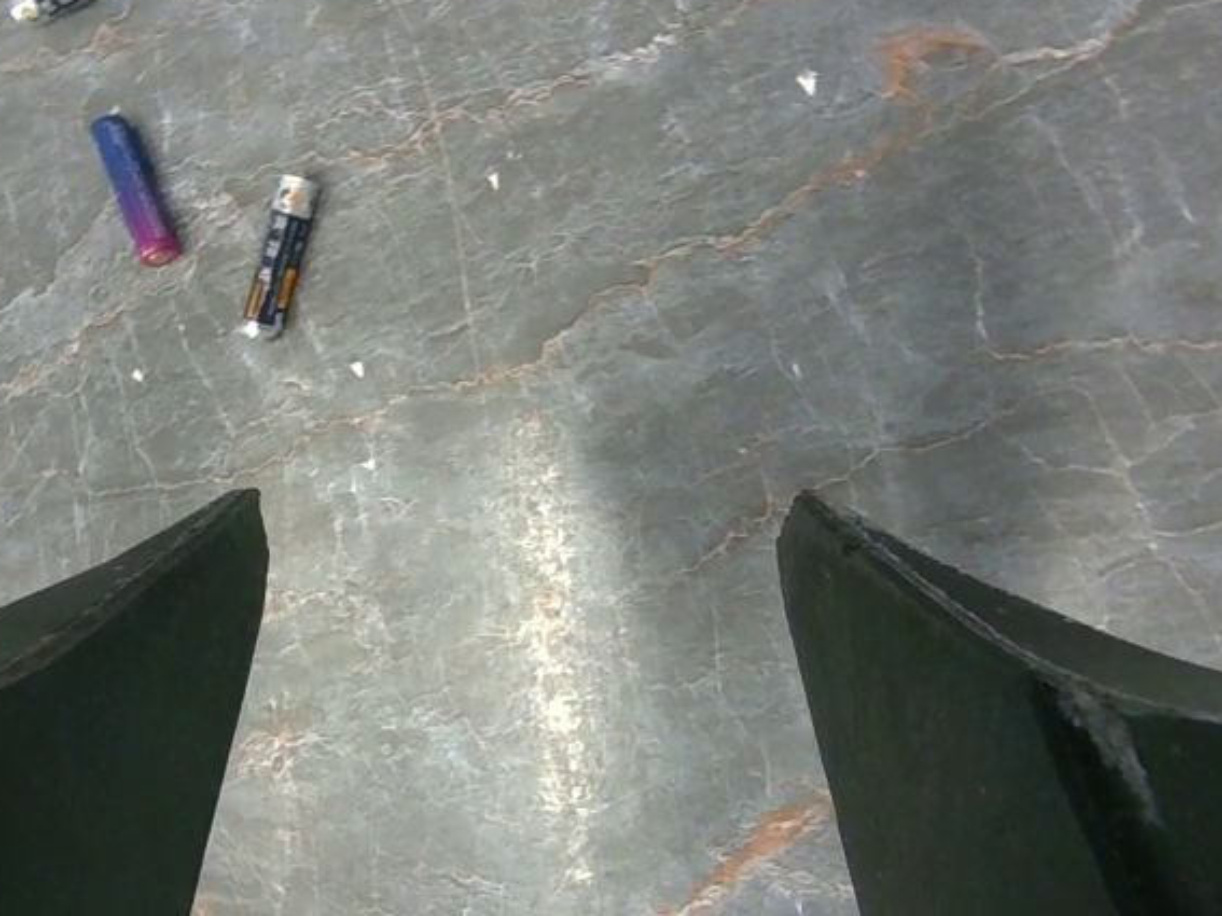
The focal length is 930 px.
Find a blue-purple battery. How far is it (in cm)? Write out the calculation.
Position in the image: (115, 134)
Endpoints: (108, 114), (164, 263)
Size in pixels = sqrt((164 - 108)**2 + (263 - 114)**2) = 159 px
Actual size ~ 4.5 cm
Distance = focal length * actual size / size in pixels = 930 * 4.5 / 159 = 26.3 cm
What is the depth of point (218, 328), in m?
0.250
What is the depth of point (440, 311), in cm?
22.5
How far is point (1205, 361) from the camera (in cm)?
16.8
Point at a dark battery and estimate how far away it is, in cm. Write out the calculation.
Position in the image: (292, 205)
Endpoints: (261, 337), (301, 178)
Size in pixels = sqrt((301 - 261)**2 + (337 - 178)**2) = 164 px
Actual size ~ 4.1 cm
Distance = focal length * actual size / size in pixels = 930 * 4.1 / 164 = 23.2 cm
